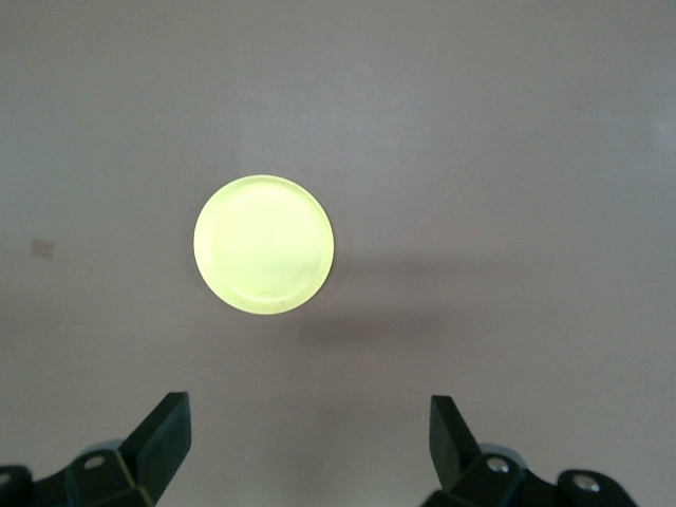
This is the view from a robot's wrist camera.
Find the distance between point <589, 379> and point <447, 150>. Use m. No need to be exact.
Best guess: 0.39 m.
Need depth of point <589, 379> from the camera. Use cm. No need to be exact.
I'd estimate 58 cm.
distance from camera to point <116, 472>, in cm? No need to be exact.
Looks like 10 cm.
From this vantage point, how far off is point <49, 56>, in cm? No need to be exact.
53 cm.
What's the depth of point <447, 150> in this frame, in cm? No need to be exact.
The depth is 54 cm.
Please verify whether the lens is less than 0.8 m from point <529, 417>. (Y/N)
Y
